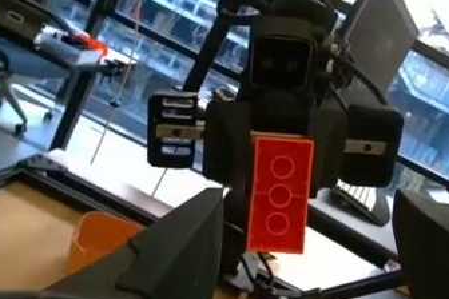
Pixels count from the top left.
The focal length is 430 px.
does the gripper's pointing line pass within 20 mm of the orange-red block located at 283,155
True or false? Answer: False
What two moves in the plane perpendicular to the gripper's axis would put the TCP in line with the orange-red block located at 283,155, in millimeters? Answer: Move 2 mm left and 38 mm down.
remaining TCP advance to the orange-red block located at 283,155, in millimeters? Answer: 127 mm along the approach axis.
